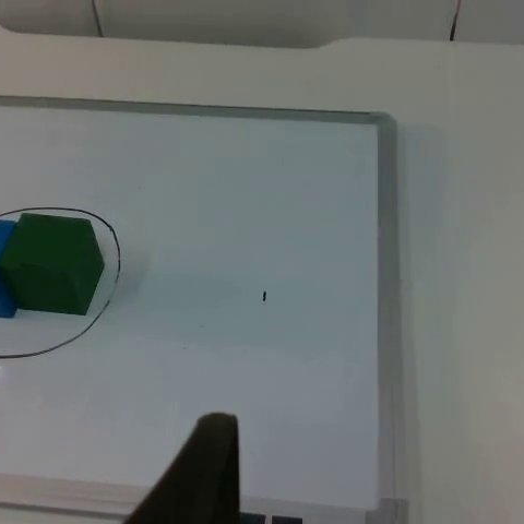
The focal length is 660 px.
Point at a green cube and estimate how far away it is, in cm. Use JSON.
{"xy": [50, 262], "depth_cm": 44.1}
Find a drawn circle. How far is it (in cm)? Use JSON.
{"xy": [112, 272], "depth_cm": 50.1}
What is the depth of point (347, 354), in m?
0.449
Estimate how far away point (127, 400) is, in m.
0.431
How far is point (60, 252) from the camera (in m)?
0.447
